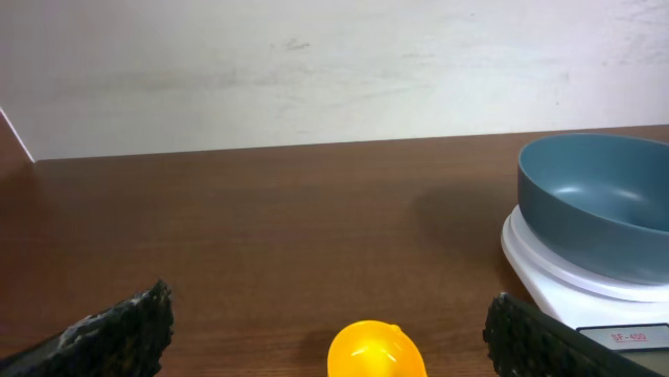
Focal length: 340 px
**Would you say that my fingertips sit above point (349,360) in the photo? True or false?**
True

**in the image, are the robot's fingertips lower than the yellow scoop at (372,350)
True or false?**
False

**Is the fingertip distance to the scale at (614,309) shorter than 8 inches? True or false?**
False

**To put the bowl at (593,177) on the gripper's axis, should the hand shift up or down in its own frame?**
Down

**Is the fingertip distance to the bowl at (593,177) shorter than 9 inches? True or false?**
False

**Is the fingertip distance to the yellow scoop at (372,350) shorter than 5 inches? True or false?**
False

